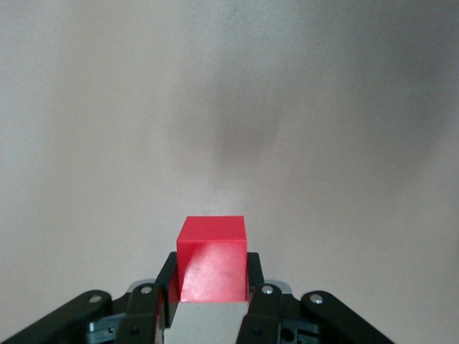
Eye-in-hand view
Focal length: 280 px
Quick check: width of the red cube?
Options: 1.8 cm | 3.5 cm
3.5 cm
